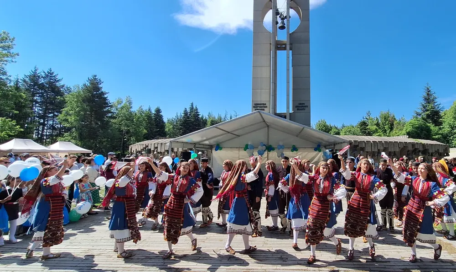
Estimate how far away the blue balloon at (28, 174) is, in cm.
473.4
